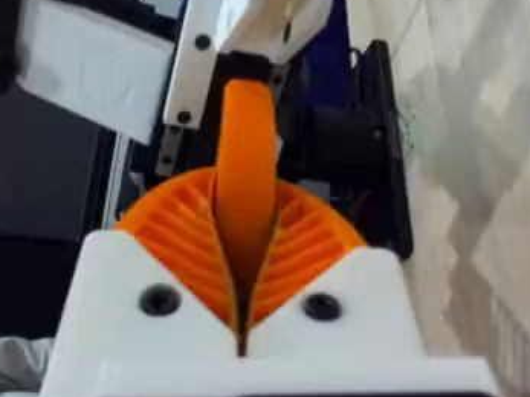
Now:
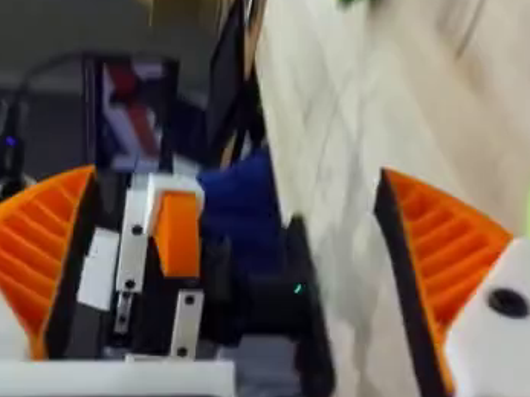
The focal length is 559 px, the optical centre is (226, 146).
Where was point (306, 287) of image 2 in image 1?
[384, 135]
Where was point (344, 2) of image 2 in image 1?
out of view
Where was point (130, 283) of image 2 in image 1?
[184, 116]
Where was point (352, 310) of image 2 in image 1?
[460, 178]
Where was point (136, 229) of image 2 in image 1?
[201, 41]
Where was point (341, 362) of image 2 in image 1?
[427, 234]
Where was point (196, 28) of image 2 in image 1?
out of view
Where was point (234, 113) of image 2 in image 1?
out of view
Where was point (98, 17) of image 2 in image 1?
out of view
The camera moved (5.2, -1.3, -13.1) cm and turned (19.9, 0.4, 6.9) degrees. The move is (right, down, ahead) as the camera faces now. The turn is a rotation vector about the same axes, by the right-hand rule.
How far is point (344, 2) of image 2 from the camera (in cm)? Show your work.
Match in image 1: out of view, so can't triangulate
Depth by eye ≈ 48.3 cm
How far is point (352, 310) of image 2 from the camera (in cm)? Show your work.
Match in image 1: (460, 178)
Lens distortion: small
Without the rotation = (460, 178) rotated by (-19.9, -0.4, -6.9) degrees = (488, 353)
Disparity in x = 488 − 352 = 136 px
Pixels from centre = 488 − 226 = 262 px
Depth = (focal length × move right − pixels from centre × move ahead) / disparity = (559 × 5.2 − 262 × (-13.1)) / 136 = (2906.8 − (-3432.2)) / 136 = 6339 / 136 = 46.6 cm
